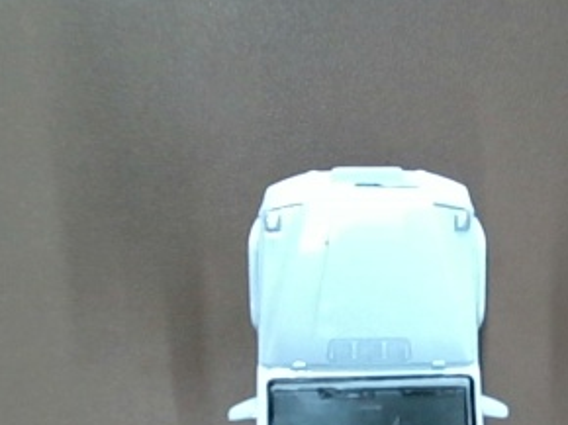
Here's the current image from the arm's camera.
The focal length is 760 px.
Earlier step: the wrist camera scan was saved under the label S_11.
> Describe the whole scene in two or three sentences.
A white toy vehicle is seen from above, with its hood, side mirrors and dark windshield in view. It rests on a plain brownish surface, and its rear is cut off by the bottom edge of the photo.
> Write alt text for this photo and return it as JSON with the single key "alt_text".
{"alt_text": "Top-down view of the front of a white toy vehicle on a plain brown surface"}
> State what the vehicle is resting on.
The white toy vehicle is on a plain brown surface.
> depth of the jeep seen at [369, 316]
6.2 in.
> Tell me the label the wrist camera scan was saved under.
The scan was saved under the label S_11.
